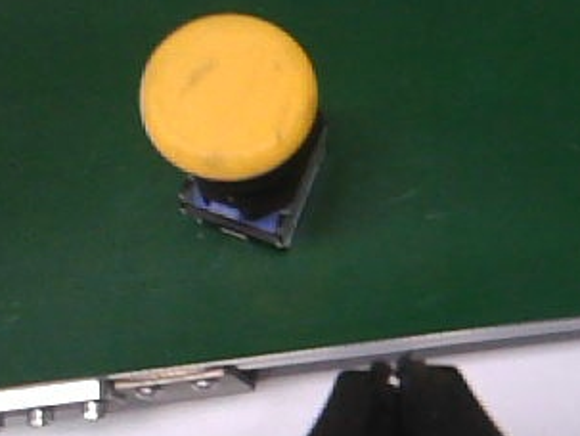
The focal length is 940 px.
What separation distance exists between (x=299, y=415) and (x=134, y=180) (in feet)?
0.347

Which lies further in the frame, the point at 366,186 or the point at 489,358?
the point at 489,358

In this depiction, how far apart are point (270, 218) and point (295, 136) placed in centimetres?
4.4

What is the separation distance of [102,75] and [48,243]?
0.174ft

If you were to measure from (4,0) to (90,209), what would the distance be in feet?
0.236

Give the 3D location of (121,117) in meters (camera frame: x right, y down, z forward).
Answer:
(-0.050, -0.030, 0.287)

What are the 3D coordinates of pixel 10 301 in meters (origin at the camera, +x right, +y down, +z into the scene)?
(-0.078, 0.023, 0.275)

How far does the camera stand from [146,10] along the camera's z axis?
295mm

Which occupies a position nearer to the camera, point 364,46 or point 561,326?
point 561,326

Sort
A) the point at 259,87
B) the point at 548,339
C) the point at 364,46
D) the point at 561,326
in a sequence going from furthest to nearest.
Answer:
the point at 548,339
the point at 364,46
the point at 561,326
the point at 259,87

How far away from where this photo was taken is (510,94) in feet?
0.920

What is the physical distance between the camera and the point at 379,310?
0.267 m

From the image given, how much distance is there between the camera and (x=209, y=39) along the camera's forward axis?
223 mm

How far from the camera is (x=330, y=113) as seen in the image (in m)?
0.283

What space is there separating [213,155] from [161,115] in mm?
15

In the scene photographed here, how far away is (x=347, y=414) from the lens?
0.106 m

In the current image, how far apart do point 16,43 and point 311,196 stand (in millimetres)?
101

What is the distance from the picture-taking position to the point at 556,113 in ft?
0.911

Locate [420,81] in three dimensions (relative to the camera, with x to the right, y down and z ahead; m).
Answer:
(0.040, -0.042, 0.284)

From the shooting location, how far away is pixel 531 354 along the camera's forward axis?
1.082ft

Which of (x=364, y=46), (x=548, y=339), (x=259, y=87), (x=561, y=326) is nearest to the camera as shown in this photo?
(x=259, y=87)

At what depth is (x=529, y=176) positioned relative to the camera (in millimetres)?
274

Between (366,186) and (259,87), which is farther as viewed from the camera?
(366,186)
